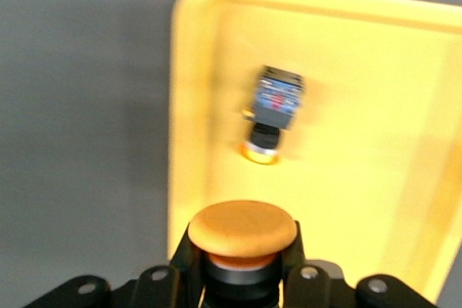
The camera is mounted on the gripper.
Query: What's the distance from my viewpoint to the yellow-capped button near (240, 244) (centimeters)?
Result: 12.5 cm
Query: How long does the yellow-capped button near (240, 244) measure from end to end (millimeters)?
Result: 38 mm
